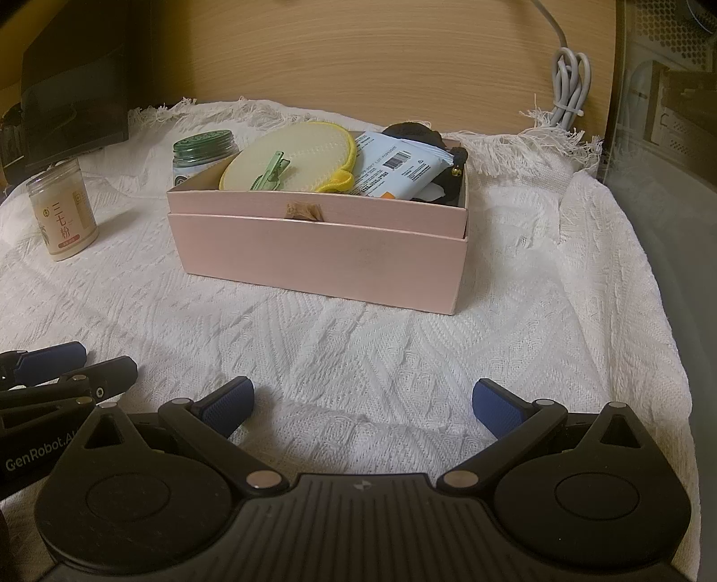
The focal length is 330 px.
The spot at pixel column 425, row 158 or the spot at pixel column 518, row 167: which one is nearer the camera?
The spot at pixel column 425, row 158.
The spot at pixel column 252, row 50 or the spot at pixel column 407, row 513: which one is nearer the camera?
The spot at pixel column 407, row 513.
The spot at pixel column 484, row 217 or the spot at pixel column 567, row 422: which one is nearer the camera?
The spot at pixel column 567, row 422.
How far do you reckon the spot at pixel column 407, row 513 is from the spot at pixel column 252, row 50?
52.2 centimetres.
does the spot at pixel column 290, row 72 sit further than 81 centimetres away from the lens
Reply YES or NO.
NO.
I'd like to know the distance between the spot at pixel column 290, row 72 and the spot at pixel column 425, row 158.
28.7 centimetres.
